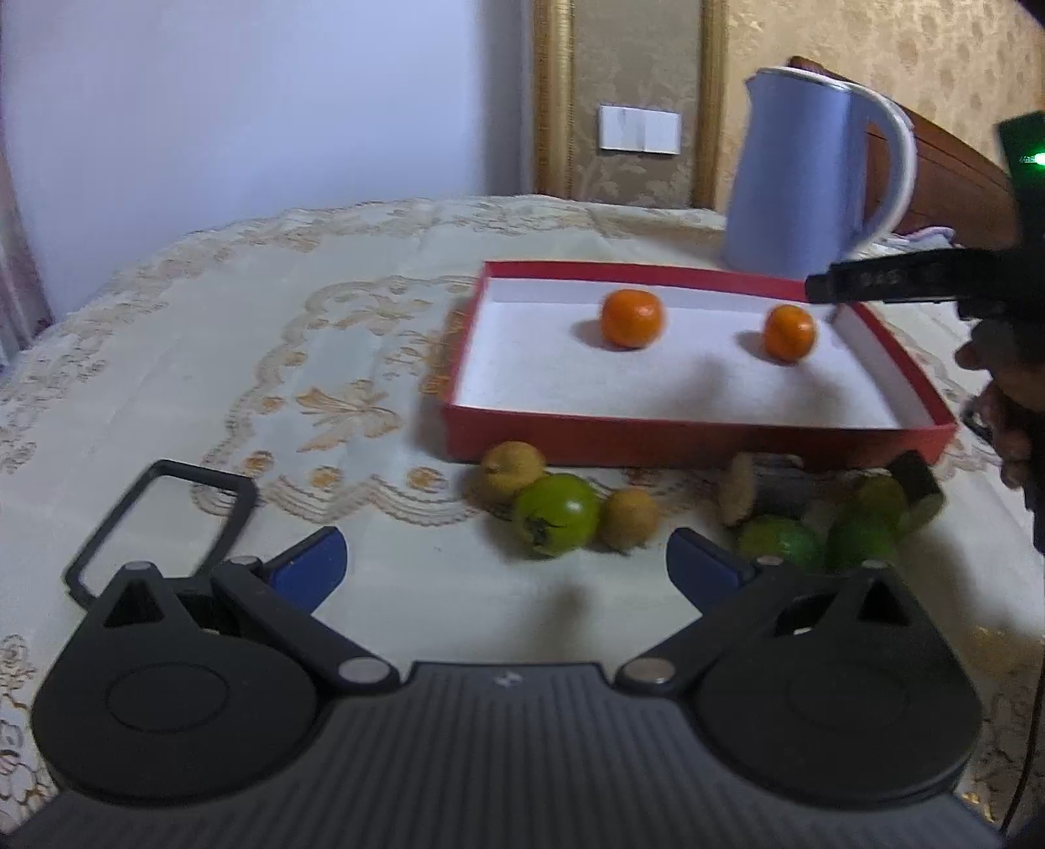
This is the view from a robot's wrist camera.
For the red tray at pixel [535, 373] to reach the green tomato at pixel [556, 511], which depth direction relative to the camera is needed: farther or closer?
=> Closer
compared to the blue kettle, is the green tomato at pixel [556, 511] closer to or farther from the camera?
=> Closer
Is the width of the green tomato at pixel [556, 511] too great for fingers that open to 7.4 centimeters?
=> Nope
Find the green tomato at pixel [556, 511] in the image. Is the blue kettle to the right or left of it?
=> Right
